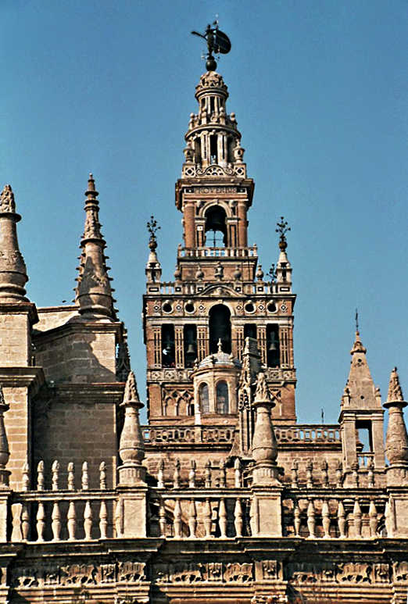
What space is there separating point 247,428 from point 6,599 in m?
27.3

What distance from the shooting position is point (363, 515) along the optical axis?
46781 mm

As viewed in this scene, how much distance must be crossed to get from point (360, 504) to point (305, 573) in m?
2.47

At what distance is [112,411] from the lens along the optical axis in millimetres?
50000

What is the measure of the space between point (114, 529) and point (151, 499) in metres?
1.13

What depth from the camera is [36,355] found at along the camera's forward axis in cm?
5141

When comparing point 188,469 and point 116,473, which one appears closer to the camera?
point 116,473

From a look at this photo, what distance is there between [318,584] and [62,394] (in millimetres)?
9048

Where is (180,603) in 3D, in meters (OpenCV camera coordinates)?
(-0.54, 7.07, 44.59)

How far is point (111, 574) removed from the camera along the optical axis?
4466 centimetres

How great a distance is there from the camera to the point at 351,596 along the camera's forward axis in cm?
4531

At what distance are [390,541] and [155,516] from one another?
578cm

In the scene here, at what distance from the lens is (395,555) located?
4547cm

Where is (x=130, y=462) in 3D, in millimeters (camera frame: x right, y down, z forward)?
(-1736, 3806, 45188)

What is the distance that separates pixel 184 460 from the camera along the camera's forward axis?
79875 mm

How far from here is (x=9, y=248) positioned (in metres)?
49.8

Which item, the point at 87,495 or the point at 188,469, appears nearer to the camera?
the point at 87,495

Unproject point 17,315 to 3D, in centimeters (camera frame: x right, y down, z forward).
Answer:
(-482, 34, 4922)

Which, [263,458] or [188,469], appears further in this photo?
[188,469]

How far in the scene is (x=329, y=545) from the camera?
45.5m

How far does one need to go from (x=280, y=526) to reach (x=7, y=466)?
7.20 meters
